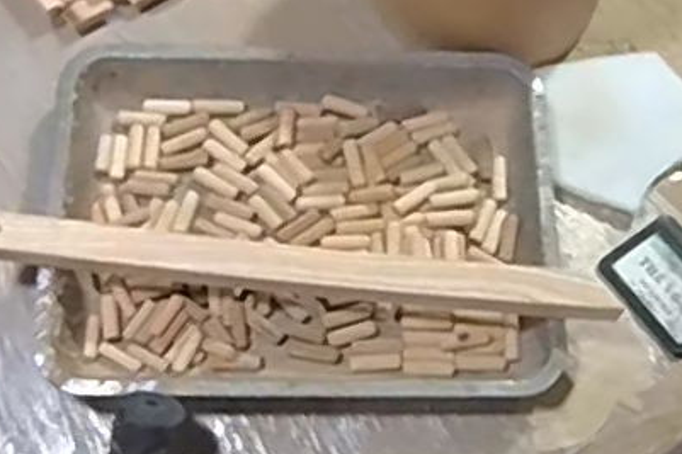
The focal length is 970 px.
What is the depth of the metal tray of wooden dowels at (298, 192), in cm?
76.2
